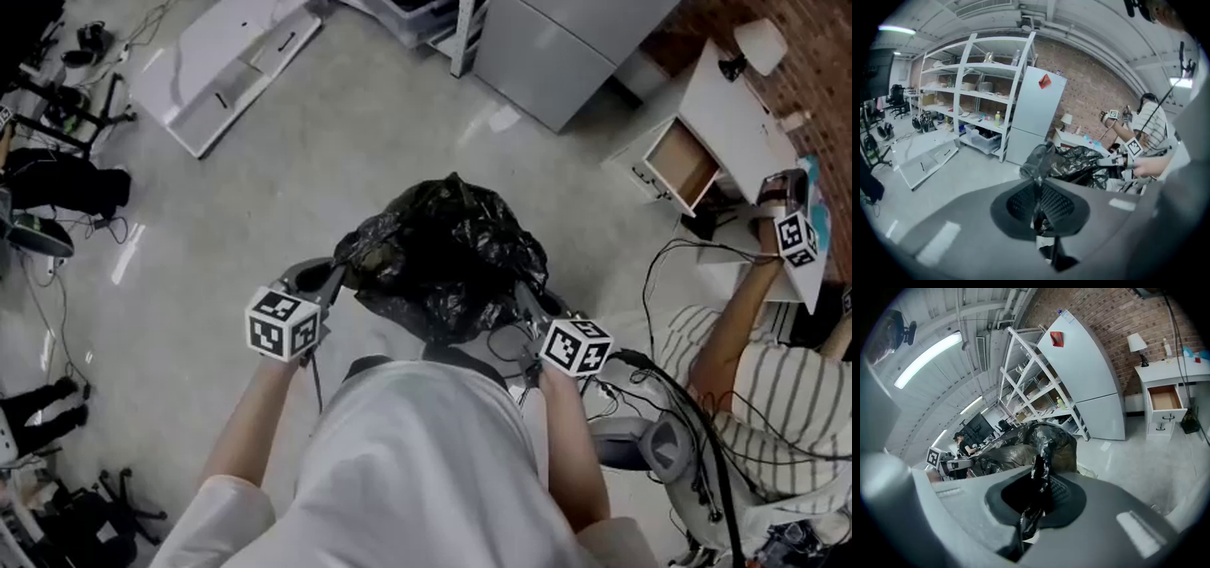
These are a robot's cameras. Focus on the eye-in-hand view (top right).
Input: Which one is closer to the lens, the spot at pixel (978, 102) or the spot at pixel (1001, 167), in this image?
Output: That would be the spot at pixel (1001, 167).
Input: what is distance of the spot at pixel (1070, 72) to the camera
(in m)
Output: It's 1.33m away.
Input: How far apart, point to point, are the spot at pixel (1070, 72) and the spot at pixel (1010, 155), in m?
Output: Straight line: 2.01m.
